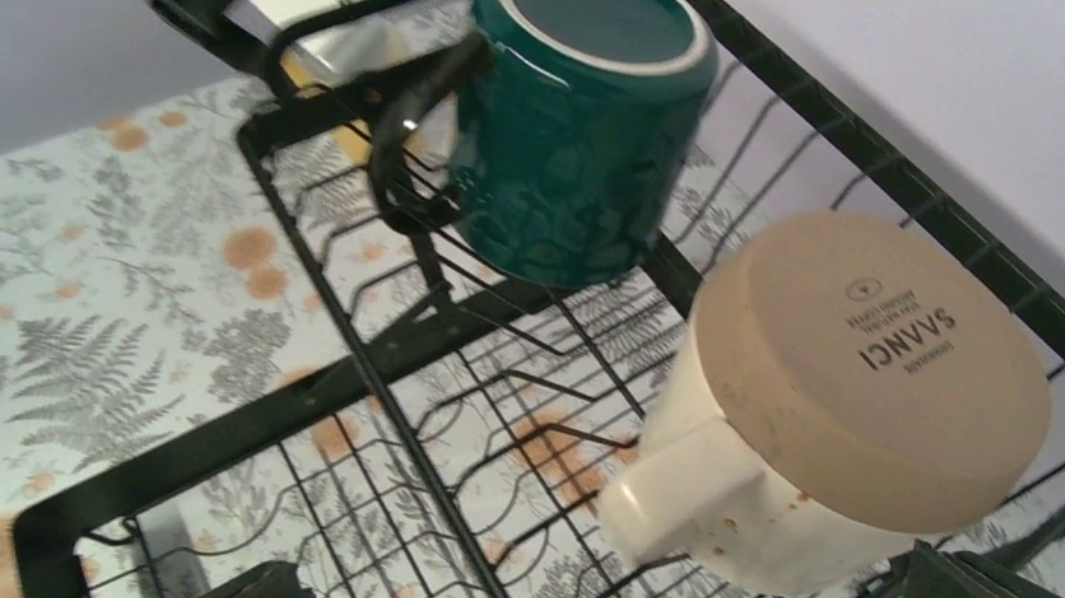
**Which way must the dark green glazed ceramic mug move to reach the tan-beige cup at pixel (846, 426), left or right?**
right

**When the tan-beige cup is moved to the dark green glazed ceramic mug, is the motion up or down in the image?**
up

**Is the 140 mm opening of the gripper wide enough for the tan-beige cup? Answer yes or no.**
yes

